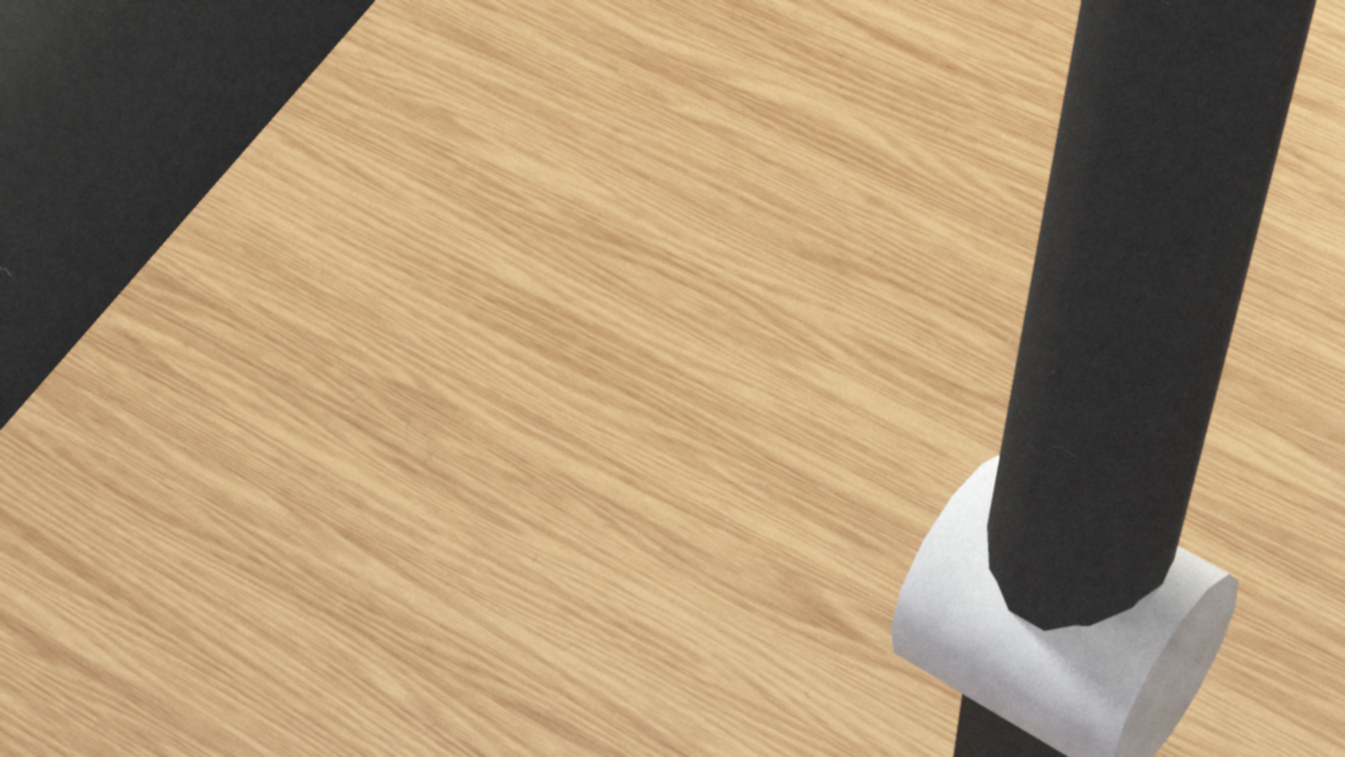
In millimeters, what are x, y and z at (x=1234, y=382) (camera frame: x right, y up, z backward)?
(211, -2, -1025)

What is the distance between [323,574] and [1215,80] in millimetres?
461

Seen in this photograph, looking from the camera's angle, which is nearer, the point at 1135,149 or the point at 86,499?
the point at 1135,149

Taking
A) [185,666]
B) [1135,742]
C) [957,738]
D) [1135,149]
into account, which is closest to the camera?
[1135,149]

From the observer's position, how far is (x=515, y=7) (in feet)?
3.849

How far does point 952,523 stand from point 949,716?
199 millimetres

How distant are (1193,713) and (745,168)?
1.008ft

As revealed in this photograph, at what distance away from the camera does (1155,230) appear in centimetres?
61.9

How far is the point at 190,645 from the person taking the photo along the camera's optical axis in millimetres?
936

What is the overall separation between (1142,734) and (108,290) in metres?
0.491

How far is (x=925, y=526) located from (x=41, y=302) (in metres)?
0.714

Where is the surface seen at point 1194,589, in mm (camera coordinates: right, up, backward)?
(137, -55, -717)

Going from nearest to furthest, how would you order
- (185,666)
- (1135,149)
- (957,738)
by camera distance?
1. (1135,149)
2. (957,738)
3. (185,666)

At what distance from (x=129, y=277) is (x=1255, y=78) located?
352 millimetres

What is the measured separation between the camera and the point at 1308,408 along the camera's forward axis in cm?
101.6

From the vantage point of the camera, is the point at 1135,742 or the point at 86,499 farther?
the point at 86,499

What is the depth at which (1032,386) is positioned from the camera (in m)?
0.675

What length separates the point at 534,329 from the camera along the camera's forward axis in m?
1.041

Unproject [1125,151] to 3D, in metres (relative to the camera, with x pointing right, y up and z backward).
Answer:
(0.101, 0.051, -0.608)

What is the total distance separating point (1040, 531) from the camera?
698mm

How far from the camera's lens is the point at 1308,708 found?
3.025 ft

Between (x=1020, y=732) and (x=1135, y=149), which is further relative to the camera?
(x=1020, y=732)

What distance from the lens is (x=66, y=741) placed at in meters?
0.908
